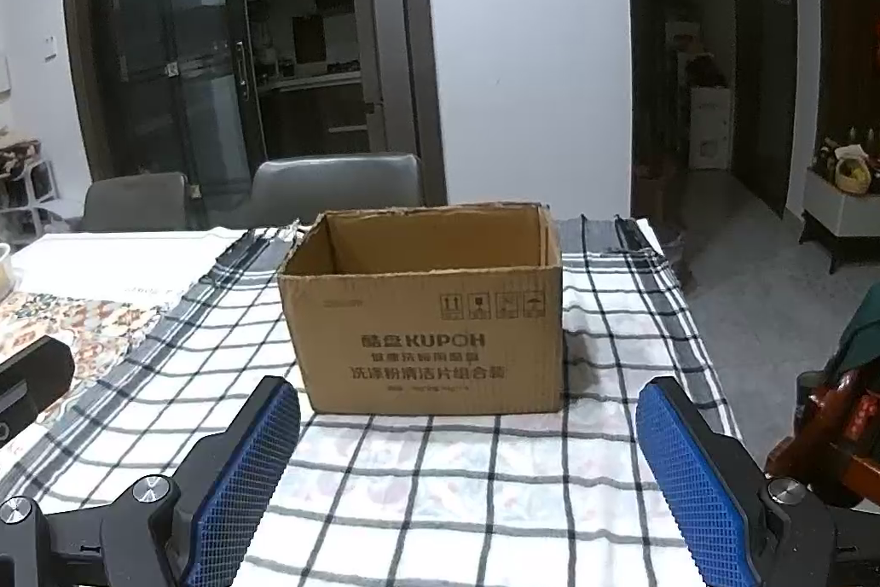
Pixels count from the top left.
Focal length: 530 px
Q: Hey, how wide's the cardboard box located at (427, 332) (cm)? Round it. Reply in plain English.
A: About 23 cm across.
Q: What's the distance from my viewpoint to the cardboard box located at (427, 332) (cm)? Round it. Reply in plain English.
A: 42 cm.
